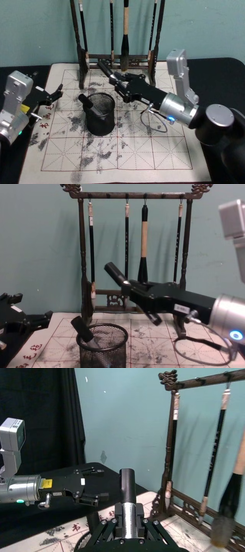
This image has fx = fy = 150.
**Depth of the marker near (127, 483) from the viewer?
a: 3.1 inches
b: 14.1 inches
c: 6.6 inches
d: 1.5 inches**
c: 6.6 inches

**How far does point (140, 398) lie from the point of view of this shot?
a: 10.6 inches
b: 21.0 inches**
b: 21.0 inches

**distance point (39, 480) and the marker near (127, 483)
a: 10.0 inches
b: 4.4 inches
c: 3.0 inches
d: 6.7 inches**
a: 10.0 inches

